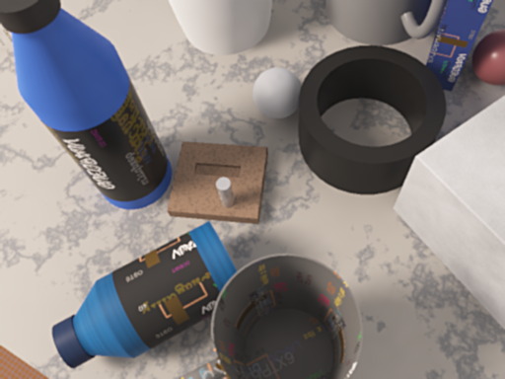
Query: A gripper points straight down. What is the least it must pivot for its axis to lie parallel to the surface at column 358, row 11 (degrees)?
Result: 1 degree.
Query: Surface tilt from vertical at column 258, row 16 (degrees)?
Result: 7 degrees.
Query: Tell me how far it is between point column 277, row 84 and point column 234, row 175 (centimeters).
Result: 7.6 cm.
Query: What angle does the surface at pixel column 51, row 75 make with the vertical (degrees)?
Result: 24 degrees.
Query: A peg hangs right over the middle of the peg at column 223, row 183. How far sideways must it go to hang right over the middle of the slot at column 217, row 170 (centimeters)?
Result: 2.9 cm.
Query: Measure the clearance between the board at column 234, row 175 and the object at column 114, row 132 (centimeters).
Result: 0.5 cm.
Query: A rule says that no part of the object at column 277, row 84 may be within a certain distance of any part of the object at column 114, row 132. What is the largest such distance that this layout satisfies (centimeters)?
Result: 8.0 cm.
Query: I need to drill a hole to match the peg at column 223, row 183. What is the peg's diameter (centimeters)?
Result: 1.0 cm.
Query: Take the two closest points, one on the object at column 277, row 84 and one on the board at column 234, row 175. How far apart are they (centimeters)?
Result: 2.6 cm.
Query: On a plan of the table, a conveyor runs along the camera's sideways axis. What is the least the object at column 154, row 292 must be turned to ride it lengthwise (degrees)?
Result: 28 degrees.
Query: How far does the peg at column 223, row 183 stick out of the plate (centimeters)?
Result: 3.0 cm.
